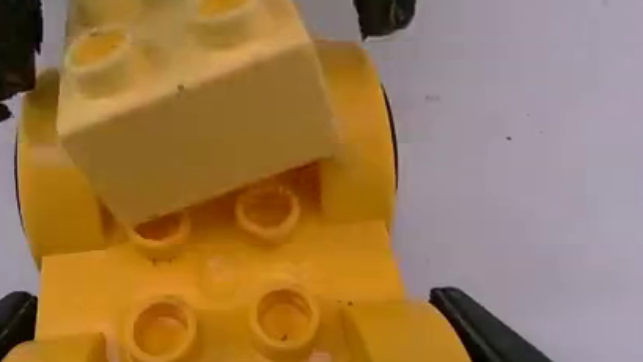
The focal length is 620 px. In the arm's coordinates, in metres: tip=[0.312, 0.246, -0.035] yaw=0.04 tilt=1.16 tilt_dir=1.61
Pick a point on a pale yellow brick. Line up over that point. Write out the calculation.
Pale yellow brick: pixel (203, 126)
Spot straight below the gripper: (240, 326)
Error right in the image: about -0.004 m
Error up in the image: about 0.013 m
Image right, in the arm's axes = (cos(yaw), sin(yaw)) = (cos(0.04), sin(0.04)) = (0.999, 0.040)
Image up, in the arm's axes = (-sin(yaw), cos(yaw)) = (-0.040, 0.999)
Move = error right * image right + error up * image up = -0.004 * (0.999, 0.040) + 0.013 * (-0.040, 0.999) = (-0.005, 0.013) m
Target = tip + move = (0.312, 0.246) + (-0.005, 0.013) = (0.307, 0.259) m
Distance to move = sqrt((-0.005)^2 + 0.013^2) = 0.014 m
Lined up before moving (within 0.02 m)? 0.014 < 0.02, so yes
